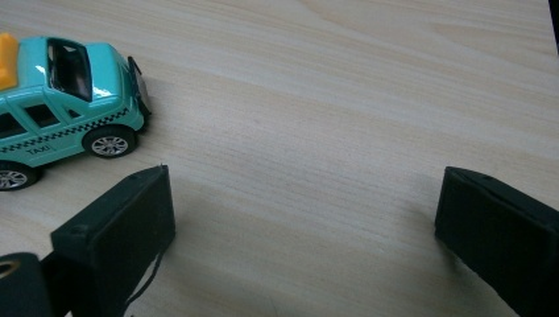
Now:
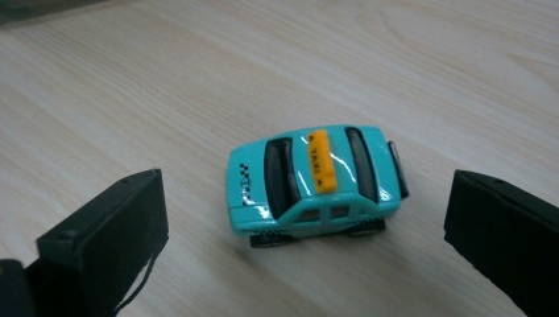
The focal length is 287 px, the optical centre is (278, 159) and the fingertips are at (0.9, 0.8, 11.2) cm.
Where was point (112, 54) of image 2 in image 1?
out of view
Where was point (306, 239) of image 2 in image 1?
[50, 169]
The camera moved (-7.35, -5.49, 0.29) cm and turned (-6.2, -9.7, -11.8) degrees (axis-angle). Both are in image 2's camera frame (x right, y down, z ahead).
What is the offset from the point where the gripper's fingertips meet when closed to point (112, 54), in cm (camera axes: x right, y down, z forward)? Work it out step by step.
Match in image 1: out of view, so can't triangulate
Depth ~ 16.2 cm
Right of the camera = (x - centre x) * depth / focal length = (112 - 278) * 16.2 / 287 = -9.4 cm
Down from the camera = (y - centre y) * depth / focal length = (54 - 159) * 16.2 / 287 = -5.9 cm
Offset = (right, down, depth) - fingertips = (-9.4, -5.9, 16.2) - (0.9, 0.8, 11.2) = (-10.3, -6.7, 5.0) cm
Between the fingers? no
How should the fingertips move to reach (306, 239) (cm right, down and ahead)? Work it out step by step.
Match in image 1: (50, 169)
Lens distortion: small
With the camera's turn undone = (50, 169) rotated by (6.2, 9.7, 11.8) degrees = (124, 101)
Parallax in x = 124 - 306 = -182 px
Pixels from centre = 124 - 278 = -154 px
Depth = (focal length * move right - pixels from centre * move ahead) / parallax = (287 * (-7.35) - (-154) * 0.29) / (-182) = (-2109.45 - (-44.66)) / (-182) = -2064.79 / (-182) = 11.3 cm
Right of the camera = (x - centre x) * depth / focal length = (306 - 278) * 11.3 / 287 = 1.1 cm
Down from the camera = (y - centre y) * depth / focal length = (239 - 159) * 11.3 / 287 = 3.1 cm
Offset = (right, down, depth) - fingertips = (1.1, 3.1, 11.3) - (0.9, 0.8, 11.2) = (0.2, 2.3, 0.1) cm
Between the fingers? no
